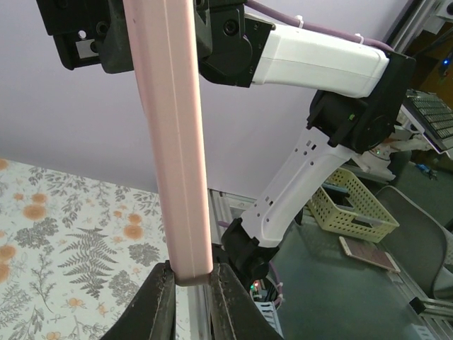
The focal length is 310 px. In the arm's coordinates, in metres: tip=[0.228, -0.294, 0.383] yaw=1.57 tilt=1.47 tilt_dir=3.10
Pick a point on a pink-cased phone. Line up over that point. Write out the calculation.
Pink-cased phone: at (159, 18)
Spot straight below the gripper: (192, 280)
Gap right in the image ≈ -0.027 m
Gap up in the image ≈ 0.003 m
Image right, in the arm's axes = (cos(yaw), sin(yaw)) = (cos(1.57), sin(1.57)) = (0.001, 1.000)
Image up, in the arm's axes = (-sin(yaw), cos(yaw)) = (-1.000, 0.001)
Move = gap right × image right + gap up × image up = -0.027 × (0.001, 1.000) + 0.003 × (-1.000, 0.001) = (-0.003, -0.027) m
New position = tip + move = (0.228, -0.294) + (-0.003, -0.027) = (0.225, -0.321) m
Distance to move = √((-0.003)² + (-0.027)²) = 0.027 m
Already lined up (within 0.02 m)? 0.027 ≥ 0.02, so no
